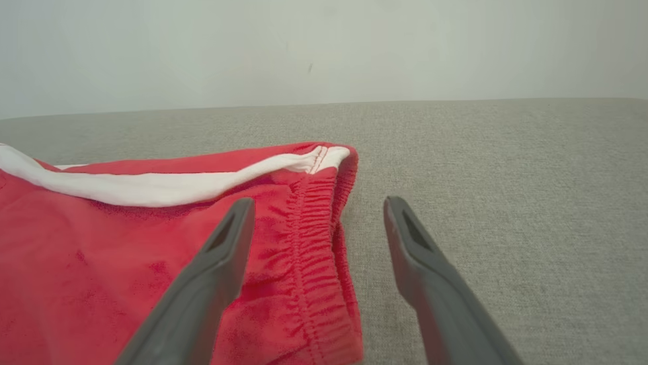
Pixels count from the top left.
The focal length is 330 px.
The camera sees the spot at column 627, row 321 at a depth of 149 mm.
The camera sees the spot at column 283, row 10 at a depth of 477 mm.
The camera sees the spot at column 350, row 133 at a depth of 311 mm.
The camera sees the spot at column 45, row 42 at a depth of 553 mm.
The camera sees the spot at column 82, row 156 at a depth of 310 mm.
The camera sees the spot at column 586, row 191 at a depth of 219 mm.
